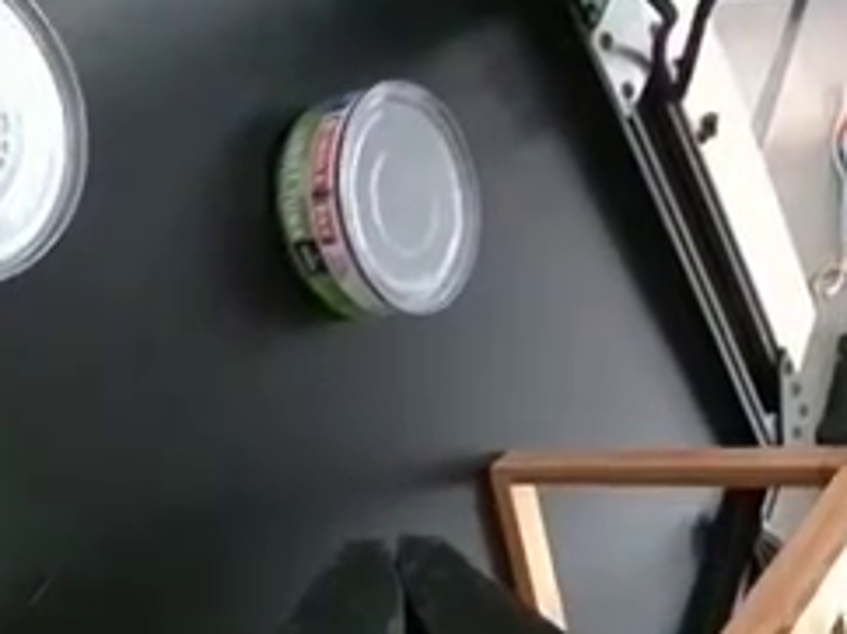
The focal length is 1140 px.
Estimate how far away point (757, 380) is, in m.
0.72
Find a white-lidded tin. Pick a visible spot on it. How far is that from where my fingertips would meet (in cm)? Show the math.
Where the fingertips would meet: at (377, 600), depth ≈ 10.9 cm
White-lidded tin: at (379, 194), depth ≈ 40.7 cm
Forward = object depth - fingertip depth = 40.7 - 10.9 = 29.8 cm
Right of the fingertips ≈ 3.0 cm
Down from the fingertips ≈ -9.4 cm
Straight-line distance = √(forward² + right² + down²) = √(29.8² + 3.0² + (-9.4)²) = 31.4 cm
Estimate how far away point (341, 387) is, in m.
0.44
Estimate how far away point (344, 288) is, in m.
0.41
